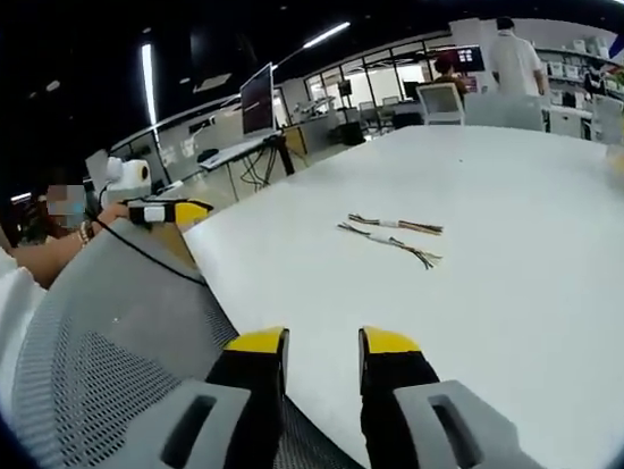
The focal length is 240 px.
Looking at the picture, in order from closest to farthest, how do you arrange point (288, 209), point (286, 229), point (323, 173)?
point (286, 229), point (288, 209), point (323, 173)

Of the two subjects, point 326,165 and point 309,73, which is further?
point 309,73

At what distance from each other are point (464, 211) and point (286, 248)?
290mm

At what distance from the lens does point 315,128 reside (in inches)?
187.69

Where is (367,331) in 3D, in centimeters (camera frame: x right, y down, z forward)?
(2.5, 4.5, 10.3)

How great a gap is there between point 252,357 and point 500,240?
308 mm

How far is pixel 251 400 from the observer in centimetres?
6.1

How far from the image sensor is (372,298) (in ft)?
0.79

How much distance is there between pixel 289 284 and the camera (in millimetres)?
301

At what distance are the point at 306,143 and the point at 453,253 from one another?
16.168ft

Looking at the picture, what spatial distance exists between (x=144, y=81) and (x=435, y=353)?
4807 millimetres

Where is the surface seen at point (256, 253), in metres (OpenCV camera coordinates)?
(-0.092, 0.033, 0.395)

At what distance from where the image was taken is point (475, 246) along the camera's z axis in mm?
247

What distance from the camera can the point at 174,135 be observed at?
4676 mm

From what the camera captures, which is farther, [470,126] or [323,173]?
[470,126]

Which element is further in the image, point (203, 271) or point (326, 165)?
point (326, 165)

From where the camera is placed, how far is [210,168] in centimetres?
65.9

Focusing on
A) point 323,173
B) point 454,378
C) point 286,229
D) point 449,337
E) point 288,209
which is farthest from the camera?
point 323,173

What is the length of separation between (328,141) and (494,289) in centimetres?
520.2

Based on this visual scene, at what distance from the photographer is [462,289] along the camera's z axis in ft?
0.68

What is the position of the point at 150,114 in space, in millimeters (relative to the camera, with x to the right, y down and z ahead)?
(-3740, -2714, 4088)

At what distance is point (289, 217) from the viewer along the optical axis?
48.9 centimetres

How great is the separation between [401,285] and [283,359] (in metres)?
0.19
